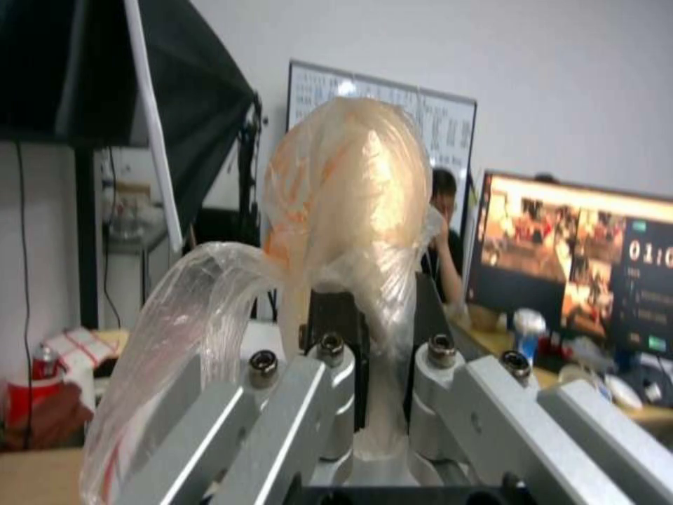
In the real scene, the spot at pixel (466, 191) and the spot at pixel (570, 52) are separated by 123 cm, point to point.
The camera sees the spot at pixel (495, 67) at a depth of 274 cm.
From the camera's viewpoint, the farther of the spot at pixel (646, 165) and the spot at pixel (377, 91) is the spot at pixel (646, 165).
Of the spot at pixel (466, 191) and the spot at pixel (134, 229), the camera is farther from the spot at pixel (466, 191).
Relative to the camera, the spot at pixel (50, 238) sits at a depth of 99 cm.
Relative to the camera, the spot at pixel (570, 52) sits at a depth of 280 cm.
